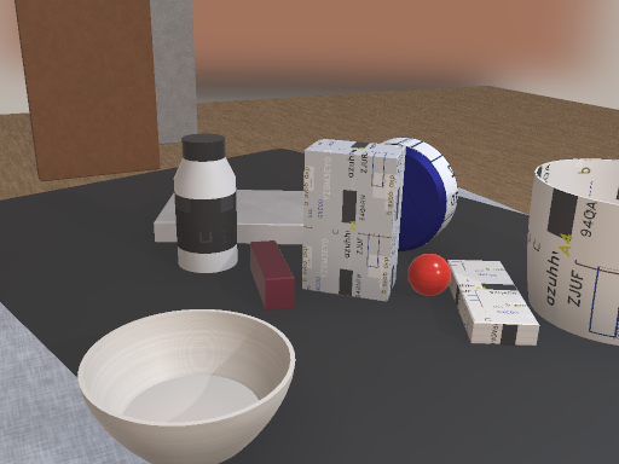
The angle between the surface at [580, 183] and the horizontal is 88 deg.
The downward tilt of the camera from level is 21 deg.
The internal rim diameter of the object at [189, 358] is 8.9 cm.
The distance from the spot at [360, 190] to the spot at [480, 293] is 9.9 cm.
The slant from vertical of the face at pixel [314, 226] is 0 deg.
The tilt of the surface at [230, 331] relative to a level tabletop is 71 deg.
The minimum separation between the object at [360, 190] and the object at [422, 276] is 0.9 cm.
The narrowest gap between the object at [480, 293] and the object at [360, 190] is 3.6 cm.
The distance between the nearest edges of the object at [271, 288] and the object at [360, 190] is 1.1 cm.
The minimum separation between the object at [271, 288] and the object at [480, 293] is 10.5 cm.
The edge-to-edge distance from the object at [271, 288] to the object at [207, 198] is 1.4 cm.
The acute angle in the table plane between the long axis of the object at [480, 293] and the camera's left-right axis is 88 deg.
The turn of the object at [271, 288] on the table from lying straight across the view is 77 deg.
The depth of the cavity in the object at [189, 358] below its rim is 2.9 cm.
